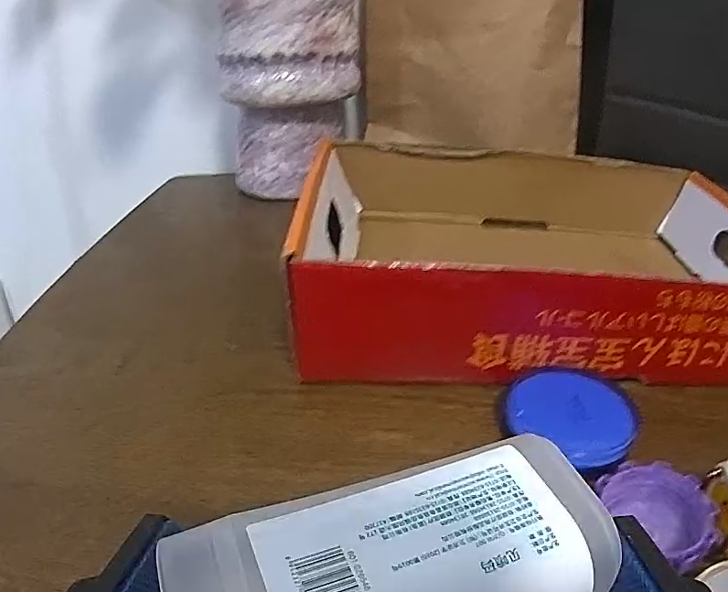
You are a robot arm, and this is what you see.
Question: How far is the surface at column 685, row 134 from me, looking through this camera?
Answer: 44.2 cm

Question: How far is the surface at column 364, row 74 from me, looking through this camera?
Answer: 53.6 cm

Question: How far is the surface at column 144, row 33 from me, looking through this camera?
Answer: 55.3 cm

Question: How far is the surface at column 365, row 14 from me, looking through this camera?
Answer: 51.2 cm

Question: How far is the surface at column 390, row 447 from me, looking through this camera?
Answer: 24.6 cm

Question: How far is the surface at column 725, row 327 from me, looking through this camera?
Answer: 25.9 cm

Question: Give the depth of the surface at column 644, row 449 relative to the camera.
Answer: 24.1 cm

